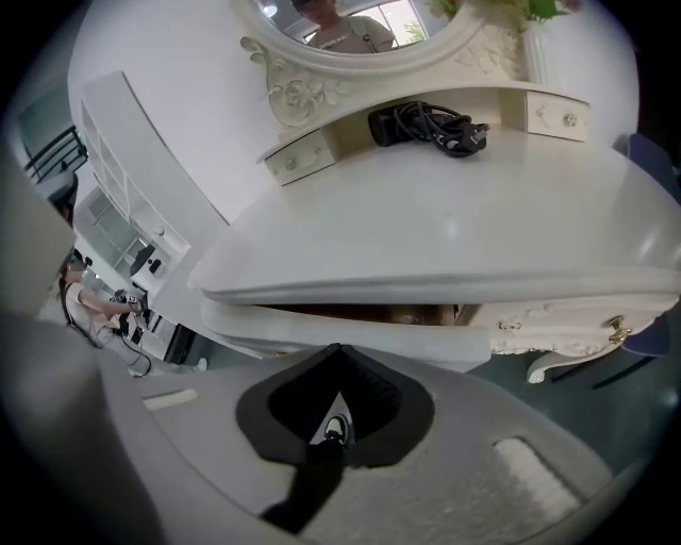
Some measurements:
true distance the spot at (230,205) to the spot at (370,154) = 0.765 metres
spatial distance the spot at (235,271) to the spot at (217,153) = 0.655 metres
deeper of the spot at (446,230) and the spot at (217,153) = The spot at (217,153)
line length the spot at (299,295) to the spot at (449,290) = 0.096 metres
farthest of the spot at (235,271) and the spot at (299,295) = The spot at (235,271)
